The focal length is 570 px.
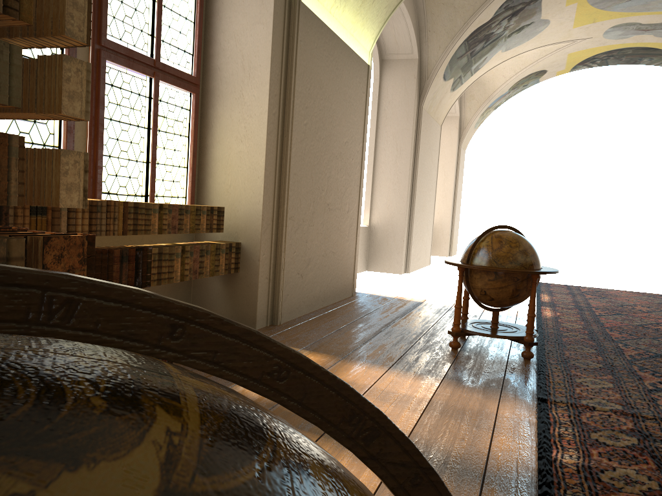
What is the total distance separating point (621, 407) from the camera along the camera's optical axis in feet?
15.5

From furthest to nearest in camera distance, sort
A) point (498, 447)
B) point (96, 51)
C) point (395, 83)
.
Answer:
point (395, 83), point (96, 51), point (498, 447)

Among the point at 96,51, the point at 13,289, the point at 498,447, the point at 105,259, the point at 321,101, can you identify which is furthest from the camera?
the point at 321,101

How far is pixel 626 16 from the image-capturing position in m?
16.1

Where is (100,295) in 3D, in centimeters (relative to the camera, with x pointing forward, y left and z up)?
(37, 15, -2)

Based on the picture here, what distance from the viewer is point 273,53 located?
6582mm

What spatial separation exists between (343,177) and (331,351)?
3774mm

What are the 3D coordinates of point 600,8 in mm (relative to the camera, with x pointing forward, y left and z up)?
(15416, -7259, 6750)

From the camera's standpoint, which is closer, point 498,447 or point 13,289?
point 13,289

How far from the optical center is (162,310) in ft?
1.27

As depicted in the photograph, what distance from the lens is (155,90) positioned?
594 cm

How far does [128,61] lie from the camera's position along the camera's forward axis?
554cm

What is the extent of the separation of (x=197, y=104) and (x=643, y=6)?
14.1 meters

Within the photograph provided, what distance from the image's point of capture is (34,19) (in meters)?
2.61

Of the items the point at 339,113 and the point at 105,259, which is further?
the point at 339,113

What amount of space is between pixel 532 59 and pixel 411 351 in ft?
52.3

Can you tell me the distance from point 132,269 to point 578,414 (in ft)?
12.7

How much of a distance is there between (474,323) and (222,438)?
679 cm

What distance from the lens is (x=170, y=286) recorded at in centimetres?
665

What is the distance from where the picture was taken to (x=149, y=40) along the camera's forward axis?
5895mm

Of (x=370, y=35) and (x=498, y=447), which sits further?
(x=370, y=35)

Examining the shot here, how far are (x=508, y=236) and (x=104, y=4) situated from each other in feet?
15.4

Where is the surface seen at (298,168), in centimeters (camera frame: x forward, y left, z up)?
(734, 42, 117)
